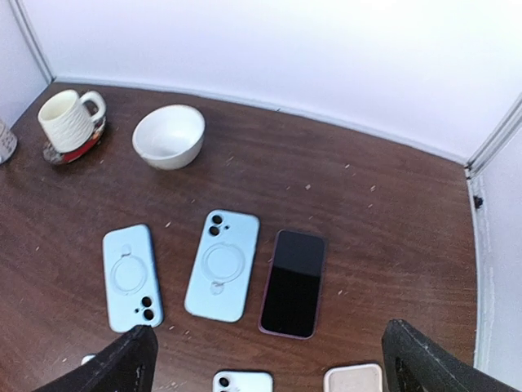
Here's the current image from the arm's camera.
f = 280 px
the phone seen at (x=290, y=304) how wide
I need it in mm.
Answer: 70 mm
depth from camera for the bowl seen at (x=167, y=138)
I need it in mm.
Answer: 448 mm
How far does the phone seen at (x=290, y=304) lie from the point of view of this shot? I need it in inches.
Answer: 13.3 in
